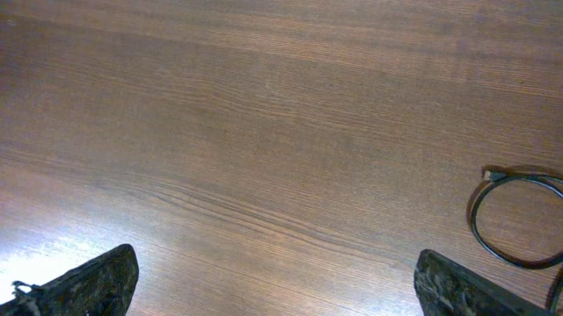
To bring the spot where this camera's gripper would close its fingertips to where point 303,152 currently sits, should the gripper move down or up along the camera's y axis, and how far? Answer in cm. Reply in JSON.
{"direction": "up", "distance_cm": 4.3}

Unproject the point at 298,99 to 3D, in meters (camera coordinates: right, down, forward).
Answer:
(0.031, -0.091, 0.448)

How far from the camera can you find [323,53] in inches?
17.75

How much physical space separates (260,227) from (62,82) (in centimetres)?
45.2

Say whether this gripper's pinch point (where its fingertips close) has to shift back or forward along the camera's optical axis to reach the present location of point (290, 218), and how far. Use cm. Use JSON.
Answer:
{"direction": "forward", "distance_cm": 33.2}

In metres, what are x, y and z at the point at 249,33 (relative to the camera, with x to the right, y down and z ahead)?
(-0.049, -0.206, 0.475)

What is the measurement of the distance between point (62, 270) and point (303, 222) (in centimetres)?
41.2

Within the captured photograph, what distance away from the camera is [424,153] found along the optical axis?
0.41m

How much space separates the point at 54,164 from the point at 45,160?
0.02 metres

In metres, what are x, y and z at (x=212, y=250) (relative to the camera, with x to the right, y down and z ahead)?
(-0.102, 0.144, 0.439)

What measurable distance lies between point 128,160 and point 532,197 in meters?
0.61

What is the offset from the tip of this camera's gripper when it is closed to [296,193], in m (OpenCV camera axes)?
(0.026, 0.020, 0.335)

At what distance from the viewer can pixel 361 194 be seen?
41.6 centimetres

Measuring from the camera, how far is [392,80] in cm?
42.9

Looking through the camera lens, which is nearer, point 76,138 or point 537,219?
point 537,219

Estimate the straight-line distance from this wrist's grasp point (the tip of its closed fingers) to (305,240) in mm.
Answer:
338

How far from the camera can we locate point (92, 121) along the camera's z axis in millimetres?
500

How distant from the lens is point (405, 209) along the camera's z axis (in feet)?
1.32

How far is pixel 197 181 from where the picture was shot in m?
0.46

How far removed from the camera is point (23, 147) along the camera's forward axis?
51.6 cm

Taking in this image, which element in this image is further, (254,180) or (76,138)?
(76,138)

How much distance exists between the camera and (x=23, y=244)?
0.49 m

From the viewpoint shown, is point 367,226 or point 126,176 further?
point 126,176

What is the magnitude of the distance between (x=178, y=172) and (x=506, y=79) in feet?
1.68

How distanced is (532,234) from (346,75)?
334 mm
